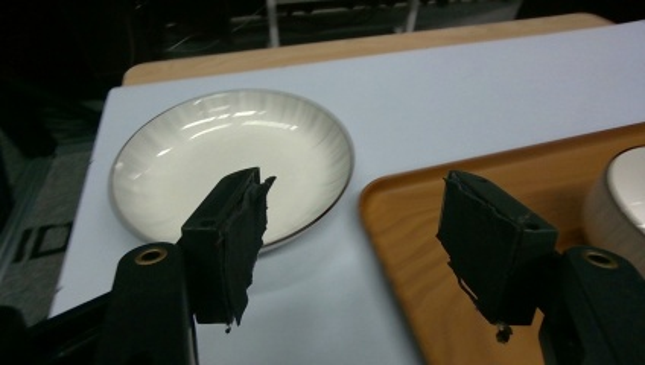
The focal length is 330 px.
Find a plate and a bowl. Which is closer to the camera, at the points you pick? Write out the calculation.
Plate: at (231, 131), depth: about 30.6 cm
Bowl: at (615, 204), depth: about 19.1 cm
Depths: 19.1 < 30.6
Answer: bowl
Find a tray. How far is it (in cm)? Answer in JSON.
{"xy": [546, 172], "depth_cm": 28.7}
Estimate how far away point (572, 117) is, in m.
0.350
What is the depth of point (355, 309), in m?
0.206
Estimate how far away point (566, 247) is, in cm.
23.6
